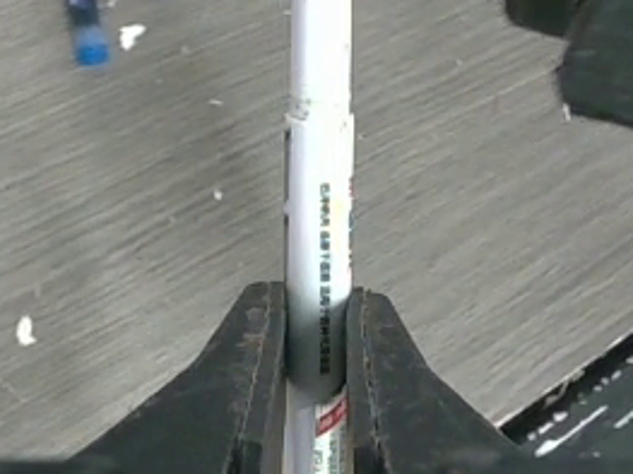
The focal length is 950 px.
Q1. I'd like the distance from the camera to the point at <566, 306>. Reply in plain English.
A1. The point at <566, 306> appears at a camera distance of 38.7 cm.

Q2. I'd like the distance from the camera to the point at <557, 422>. Reply in plain English.
A2. The point at <557, 422> appears at a camera distance of 37.8 cm.

Q3. I'd like the distance from the camera to the point at <311, 176>. Reply in plain English.
A3. The point at <311, 176> appears at a camera distance of 13.5 cm.

